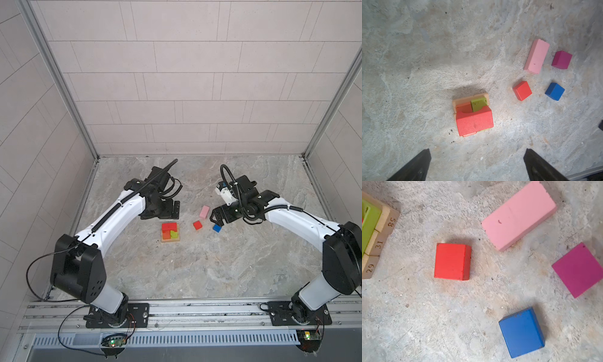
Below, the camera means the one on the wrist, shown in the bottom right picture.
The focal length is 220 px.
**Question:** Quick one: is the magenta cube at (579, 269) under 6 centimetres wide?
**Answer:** yes

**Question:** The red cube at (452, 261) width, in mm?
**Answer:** Looks like 32 millimetres.

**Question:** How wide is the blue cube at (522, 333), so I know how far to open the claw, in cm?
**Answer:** I'd say 3.1 centimetres.

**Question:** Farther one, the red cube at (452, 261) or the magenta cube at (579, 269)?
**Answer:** Probably the red cube.

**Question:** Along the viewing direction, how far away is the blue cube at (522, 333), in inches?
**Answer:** It's 7.1 inches away.

